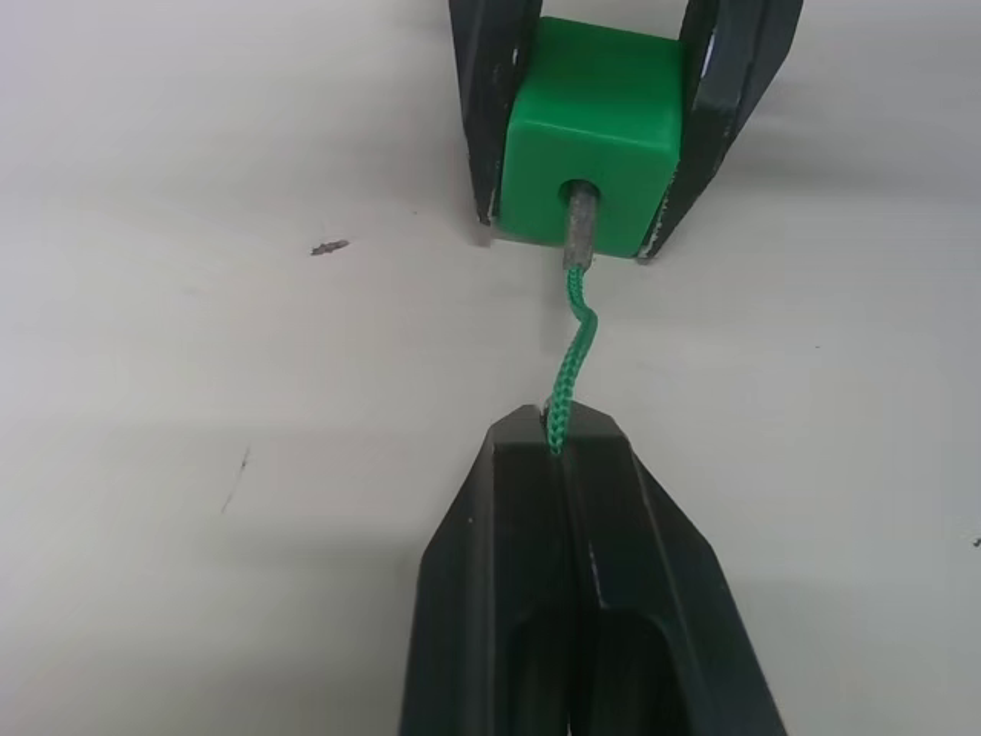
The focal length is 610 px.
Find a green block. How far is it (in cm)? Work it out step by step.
Location: (598, 106)
Opposite edges: (509, 123), (678, 154)
Apparent span = √((678 − 509)² + (154 − 123)²) = 172 px
Actual span ≈ 2.7 cm
Distance = focal length × actual span / apparent span = 610 × 2.7 / 172 = 9.6 cm
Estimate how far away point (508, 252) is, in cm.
11.9
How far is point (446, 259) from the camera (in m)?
0.118
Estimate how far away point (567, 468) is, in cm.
7.1
